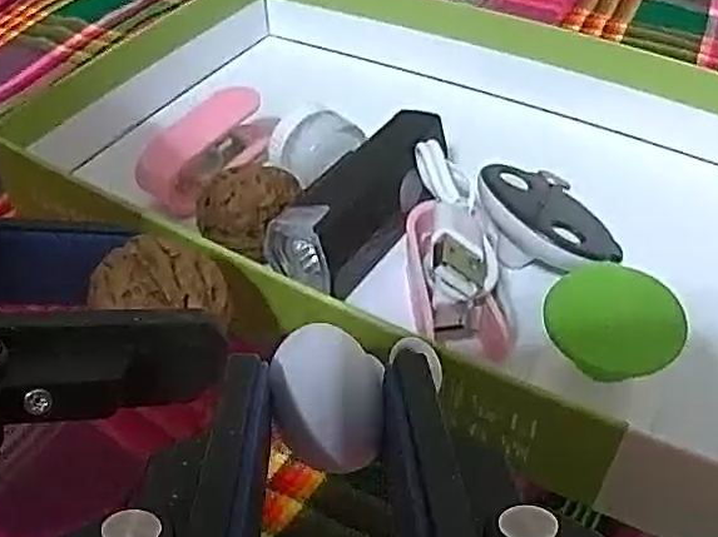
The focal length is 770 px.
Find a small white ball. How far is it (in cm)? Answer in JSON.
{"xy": [325, 376], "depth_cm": 12.1}
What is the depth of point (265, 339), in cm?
19.0
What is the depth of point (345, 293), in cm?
20.7
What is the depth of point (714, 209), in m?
0.23
